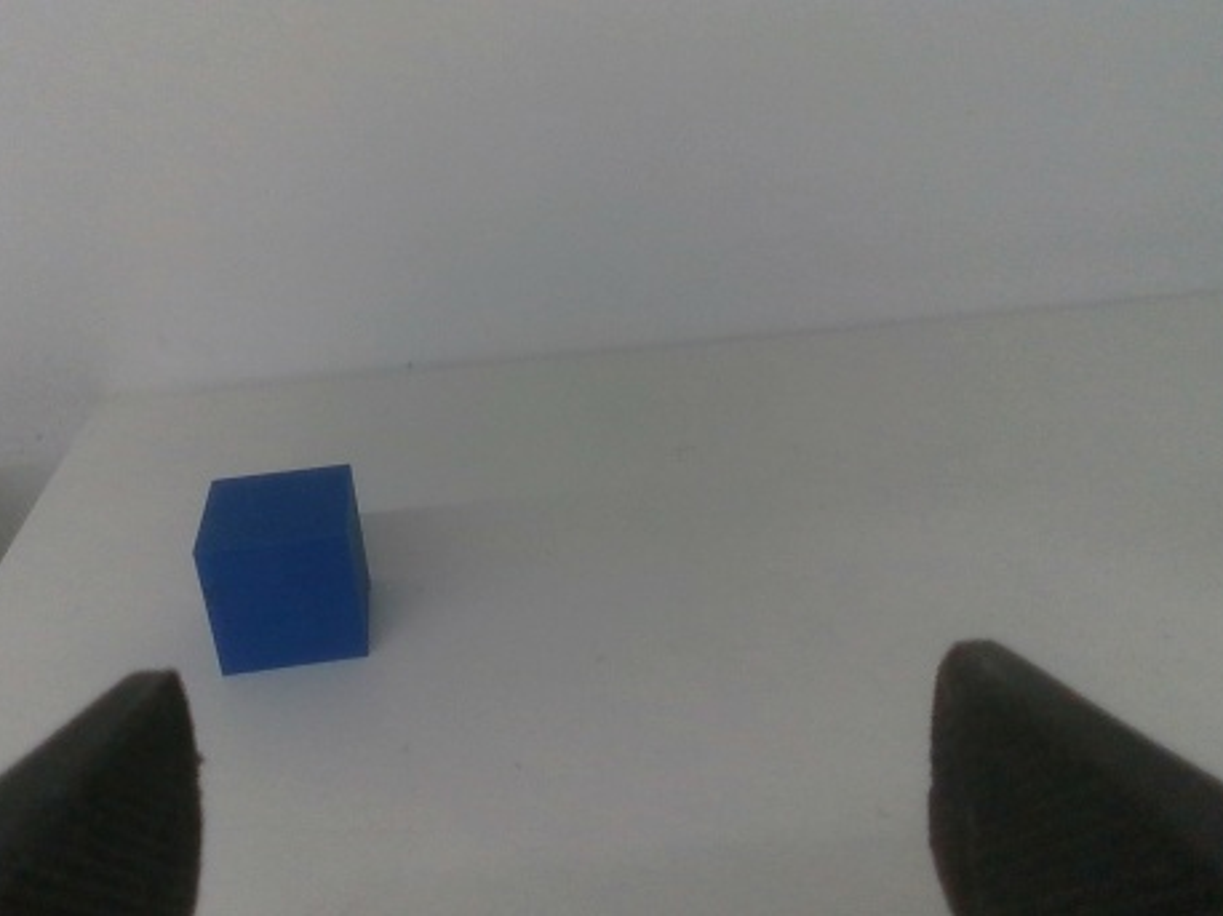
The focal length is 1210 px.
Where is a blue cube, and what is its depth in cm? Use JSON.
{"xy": [284, 575], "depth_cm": 40.3}
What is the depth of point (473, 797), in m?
0.357
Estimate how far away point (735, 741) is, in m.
0.369
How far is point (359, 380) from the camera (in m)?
0.643
